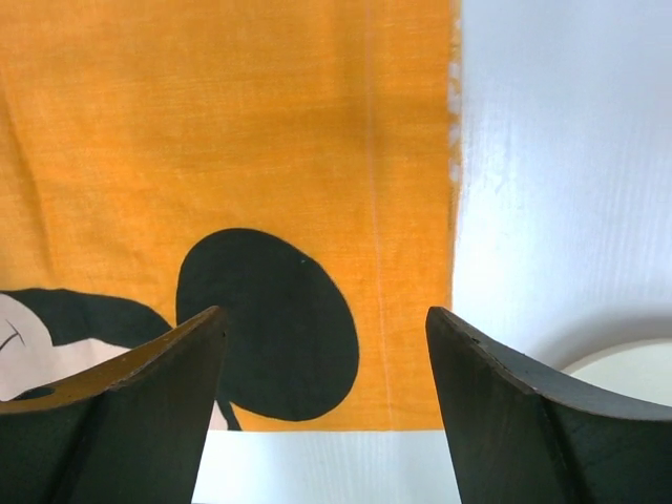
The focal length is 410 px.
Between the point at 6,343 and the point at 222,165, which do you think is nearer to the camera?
the point at 222,165

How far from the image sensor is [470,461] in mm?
104

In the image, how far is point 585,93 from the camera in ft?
0.772

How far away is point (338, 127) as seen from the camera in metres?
0.253

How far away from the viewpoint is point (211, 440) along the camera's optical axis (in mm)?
359

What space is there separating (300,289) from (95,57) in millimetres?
197

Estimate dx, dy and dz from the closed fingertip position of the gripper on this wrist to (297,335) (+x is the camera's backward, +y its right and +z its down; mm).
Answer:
(-160, -25, 40)

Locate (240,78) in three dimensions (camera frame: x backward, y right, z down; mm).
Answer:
(-248, -57, -107)

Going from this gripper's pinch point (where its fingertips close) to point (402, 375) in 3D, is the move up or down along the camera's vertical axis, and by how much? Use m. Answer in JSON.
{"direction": "down", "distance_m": 0.071}

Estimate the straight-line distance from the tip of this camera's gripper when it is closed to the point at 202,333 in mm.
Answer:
46

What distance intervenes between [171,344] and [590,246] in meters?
0.266

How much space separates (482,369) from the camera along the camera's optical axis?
94mm

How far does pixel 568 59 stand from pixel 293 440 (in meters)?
0.338

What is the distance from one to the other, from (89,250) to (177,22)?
0.170m

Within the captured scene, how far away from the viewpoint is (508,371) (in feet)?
0.288

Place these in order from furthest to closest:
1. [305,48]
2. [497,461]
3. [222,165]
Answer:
[222,165], [305,48], [497,461]

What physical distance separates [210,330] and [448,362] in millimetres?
73

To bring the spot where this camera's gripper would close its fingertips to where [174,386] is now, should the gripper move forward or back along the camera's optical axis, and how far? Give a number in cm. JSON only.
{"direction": "back", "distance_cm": 5.0}

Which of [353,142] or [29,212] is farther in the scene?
[29,212]

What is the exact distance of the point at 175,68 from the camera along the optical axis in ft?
0.818

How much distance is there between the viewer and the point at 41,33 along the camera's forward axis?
25.0 centimetres

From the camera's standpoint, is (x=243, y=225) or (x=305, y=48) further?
(x=243, y=225)

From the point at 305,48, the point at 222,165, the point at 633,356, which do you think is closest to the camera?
the point at 305,48

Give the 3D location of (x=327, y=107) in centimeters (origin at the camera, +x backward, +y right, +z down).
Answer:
(-25.0, -0.5, -9.0)

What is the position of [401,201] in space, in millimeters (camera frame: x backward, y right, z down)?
(-265, 42, -35)

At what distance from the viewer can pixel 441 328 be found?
0.428 ft

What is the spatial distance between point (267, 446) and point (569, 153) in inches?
12.68
